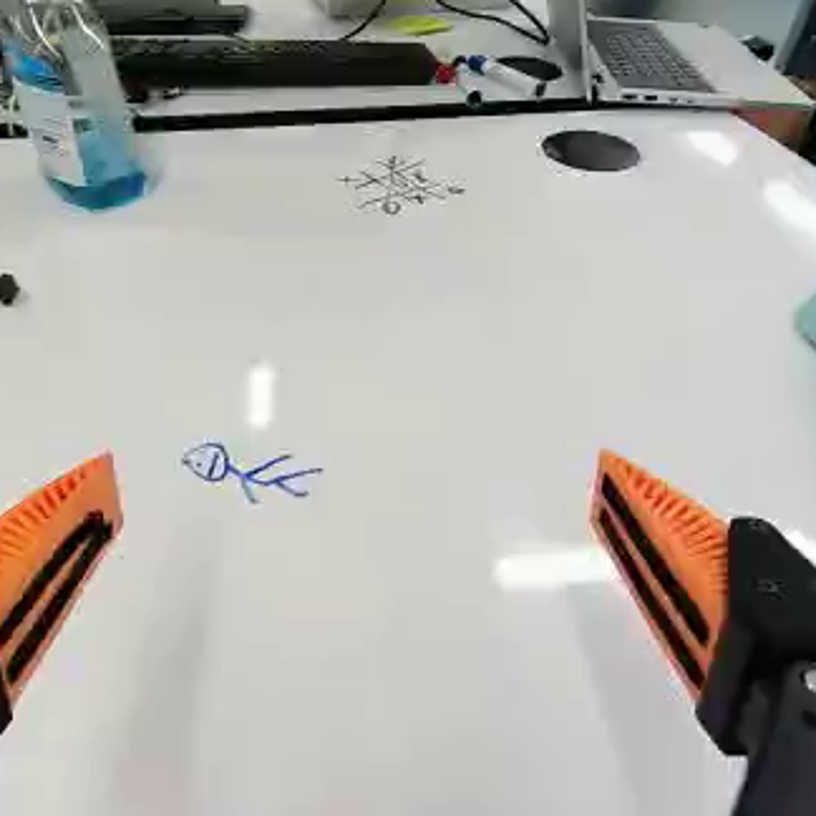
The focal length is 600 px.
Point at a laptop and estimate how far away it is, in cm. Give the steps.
Position in the image: (653, 64)
Endpoints: (587, 59), (780, 73)
Size in pixels = √((780 - 587)² + (73 - 59)²) = 194 px
Real size ≈ 21.6 cm
Depth = focal length · real size / size in pixels = 600 · 21.6 / 194 = 66.8 cm
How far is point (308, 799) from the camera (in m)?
0.177
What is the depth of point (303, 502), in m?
0.258
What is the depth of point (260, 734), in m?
0.190
